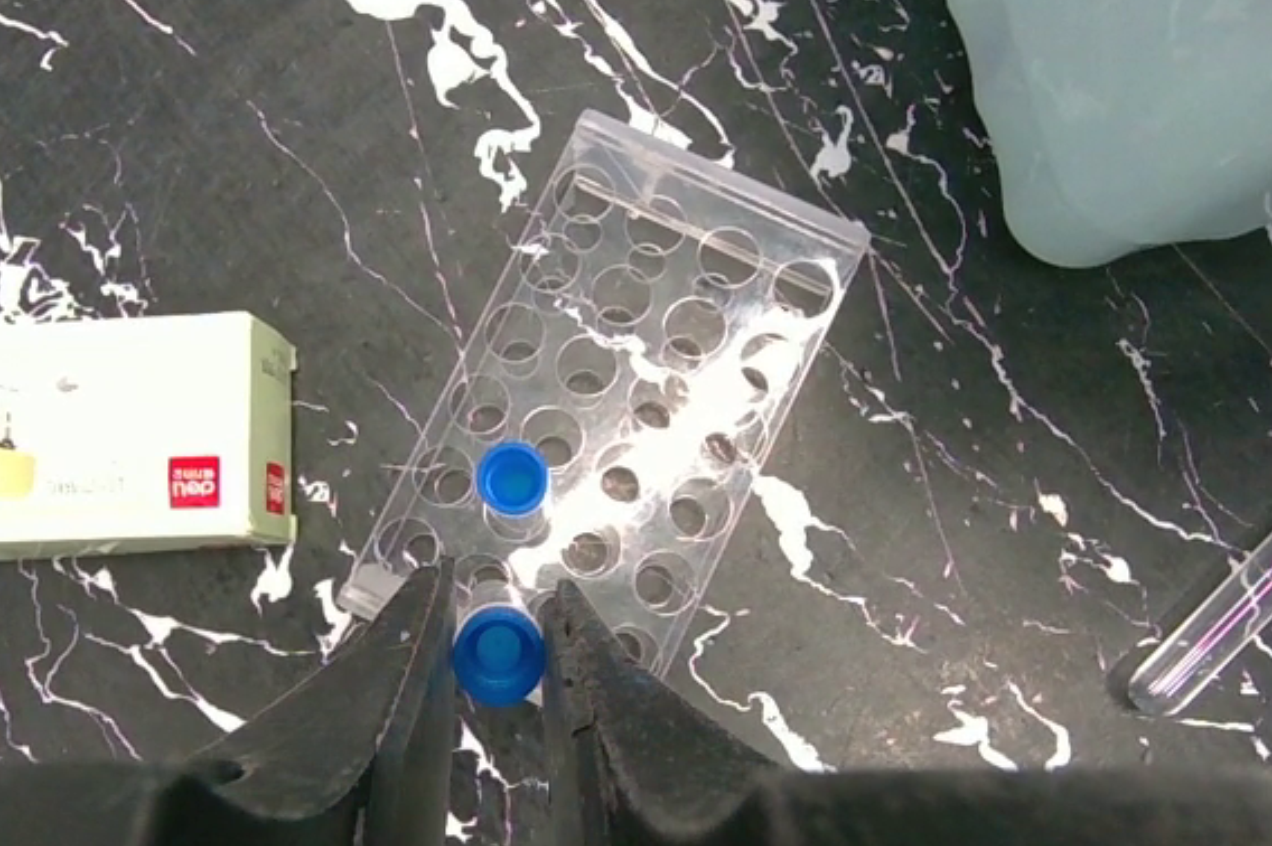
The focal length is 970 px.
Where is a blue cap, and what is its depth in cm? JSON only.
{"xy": [500, 641], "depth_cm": 13.2}
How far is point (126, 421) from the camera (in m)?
0.231
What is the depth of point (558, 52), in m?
0.271
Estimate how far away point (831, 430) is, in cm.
25.4
